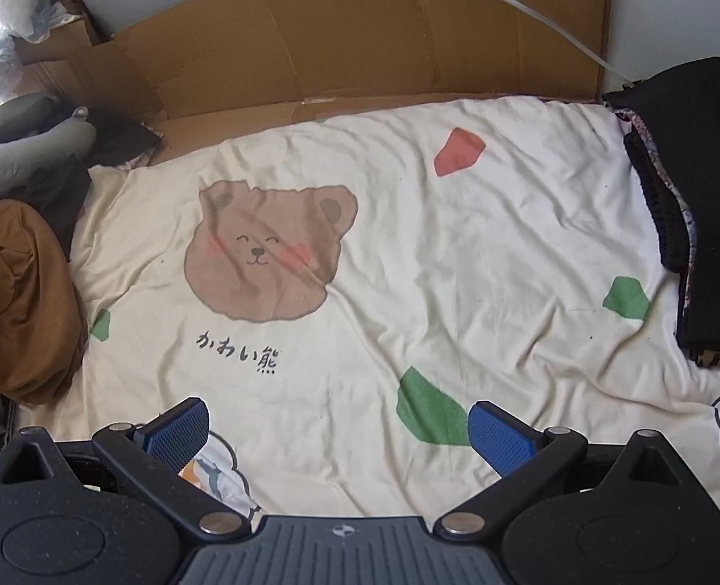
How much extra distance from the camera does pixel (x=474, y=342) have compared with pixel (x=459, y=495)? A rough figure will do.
It's 5 centimeters farther away.
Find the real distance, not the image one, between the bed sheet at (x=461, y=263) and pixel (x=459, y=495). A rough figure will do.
21 centimeters
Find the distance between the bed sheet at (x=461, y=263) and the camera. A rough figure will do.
Estimated at 38 centimeters.
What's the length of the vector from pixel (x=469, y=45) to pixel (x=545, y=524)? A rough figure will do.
The distance is about 54 centimeters.
